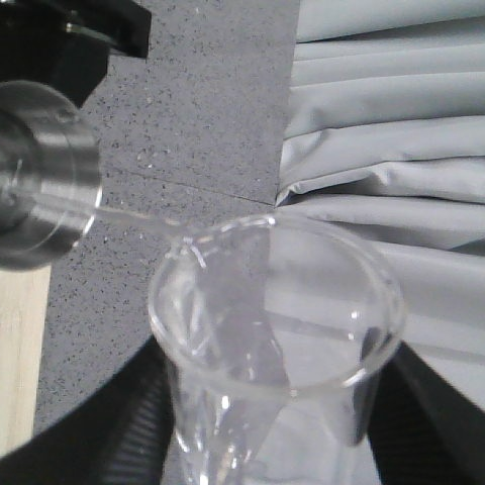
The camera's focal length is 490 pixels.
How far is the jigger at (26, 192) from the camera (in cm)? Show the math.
Physical size ≈ 4.5 cm
Edge pixels: (26, 81), (26, 270)
Apparent size = 270 - 81 = 189 px
Distance = focal length * physical size / apparent size = 490 * 4.5 / 189 = 11.7 cm
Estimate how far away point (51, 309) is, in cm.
33.5
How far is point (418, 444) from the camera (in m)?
0.083
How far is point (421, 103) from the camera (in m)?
0.535
